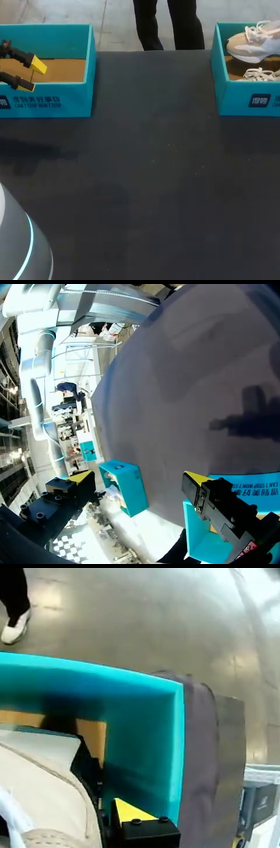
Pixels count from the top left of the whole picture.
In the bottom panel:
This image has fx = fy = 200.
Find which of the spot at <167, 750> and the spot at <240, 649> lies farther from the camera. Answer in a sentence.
My answer is the spot at <240, 649>.
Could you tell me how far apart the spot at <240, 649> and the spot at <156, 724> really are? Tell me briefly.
Roughly 86.0 inches in a straight line.
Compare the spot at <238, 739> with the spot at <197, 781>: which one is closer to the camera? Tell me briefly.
Going with the spot at <197, 781>.
